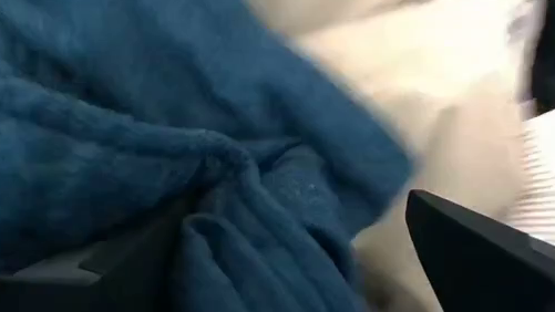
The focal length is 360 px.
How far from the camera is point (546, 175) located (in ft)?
0.594

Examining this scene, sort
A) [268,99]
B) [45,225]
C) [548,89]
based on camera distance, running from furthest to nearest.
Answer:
[548,89] → [268,99] → [45,225]

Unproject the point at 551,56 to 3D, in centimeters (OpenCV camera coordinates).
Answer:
(18.8, -6.8, 24.7)

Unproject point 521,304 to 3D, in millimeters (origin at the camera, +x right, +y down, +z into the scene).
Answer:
(45, 27, 68)

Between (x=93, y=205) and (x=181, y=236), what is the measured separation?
2.3 cm

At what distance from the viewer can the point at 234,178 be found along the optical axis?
0.316 ft

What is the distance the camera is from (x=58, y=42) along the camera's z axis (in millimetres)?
85

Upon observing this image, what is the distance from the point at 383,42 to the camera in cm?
13.8

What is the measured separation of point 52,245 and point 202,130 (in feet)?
0.147

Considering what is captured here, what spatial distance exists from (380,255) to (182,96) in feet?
0.328

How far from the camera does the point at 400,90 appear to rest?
129 millimetres

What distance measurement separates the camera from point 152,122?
95 millimetres

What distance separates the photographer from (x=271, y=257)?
0.088 meters

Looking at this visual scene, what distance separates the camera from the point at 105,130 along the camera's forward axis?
8.1 cm

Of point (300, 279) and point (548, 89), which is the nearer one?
point (300, 279)

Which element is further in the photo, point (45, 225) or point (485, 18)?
point (485, 18)

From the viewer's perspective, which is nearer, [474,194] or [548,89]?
[474,194]

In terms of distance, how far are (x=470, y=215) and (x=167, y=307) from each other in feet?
0.250

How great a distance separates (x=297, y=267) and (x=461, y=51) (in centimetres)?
11.0

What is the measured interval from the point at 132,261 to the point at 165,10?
65 millimetres

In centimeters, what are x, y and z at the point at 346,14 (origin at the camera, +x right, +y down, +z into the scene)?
(2.8, -5.8, 14.5)

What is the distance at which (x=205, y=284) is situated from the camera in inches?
3.25

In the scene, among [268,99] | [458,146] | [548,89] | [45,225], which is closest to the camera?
[45,225]
